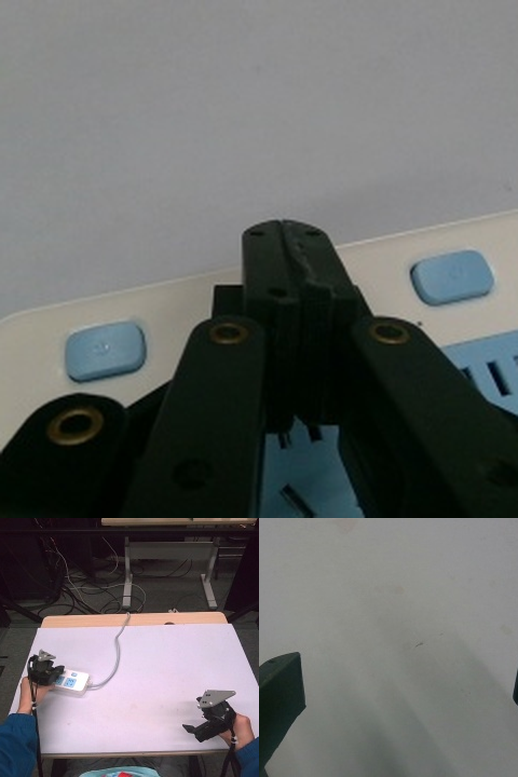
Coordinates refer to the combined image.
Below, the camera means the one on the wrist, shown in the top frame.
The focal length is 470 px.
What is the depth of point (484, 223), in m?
0.119
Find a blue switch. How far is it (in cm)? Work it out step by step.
Pixel: (449, 277)
Edge pixels: (412, 285), (490, 270)
Size in the image = sqrt((490 - 412)^2 + (285 - 270)^2) = 79 px
Real size ≈ 1.9 cm
Distance from the camera = focal length * real size / size in the image = 470 * 1.9 / 79 = 11.3 cm
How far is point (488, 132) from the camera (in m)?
0.171
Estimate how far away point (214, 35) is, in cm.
20.4
